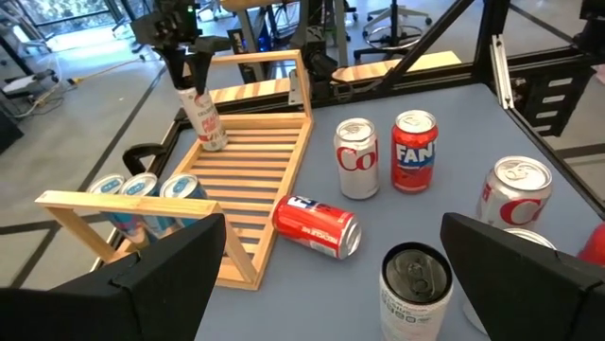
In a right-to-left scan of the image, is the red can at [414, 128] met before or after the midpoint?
before
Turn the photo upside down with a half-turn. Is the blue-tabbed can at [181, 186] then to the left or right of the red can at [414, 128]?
right
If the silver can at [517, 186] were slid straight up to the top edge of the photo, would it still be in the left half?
no
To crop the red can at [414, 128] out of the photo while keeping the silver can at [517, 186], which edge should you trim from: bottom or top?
top
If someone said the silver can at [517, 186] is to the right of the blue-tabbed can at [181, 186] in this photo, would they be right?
yes
